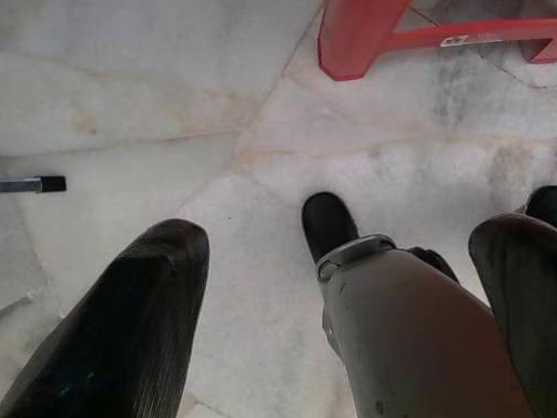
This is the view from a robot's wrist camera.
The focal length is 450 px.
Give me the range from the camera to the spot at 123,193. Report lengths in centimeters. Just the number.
66.3
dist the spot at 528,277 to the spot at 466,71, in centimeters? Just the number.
61.5
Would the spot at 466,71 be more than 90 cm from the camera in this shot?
No.
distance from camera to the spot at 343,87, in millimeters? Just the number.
630
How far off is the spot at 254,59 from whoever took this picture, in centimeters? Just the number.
63.7
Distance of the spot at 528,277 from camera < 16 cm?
Yes.
